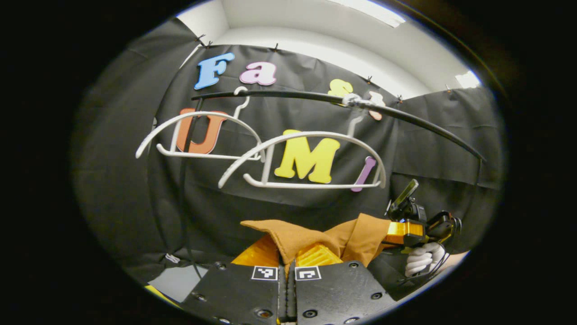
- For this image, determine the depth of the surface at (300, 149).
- Approximately 766 millimeters.
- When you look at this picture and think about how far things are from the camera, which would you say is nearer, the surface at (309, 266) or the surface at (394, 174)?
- The surface at (309, 266).
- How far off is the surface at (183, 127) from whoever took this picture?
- Approximately 600 millimeters.
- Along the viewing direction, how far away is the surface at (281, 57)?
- Approximately 667 millimeters.
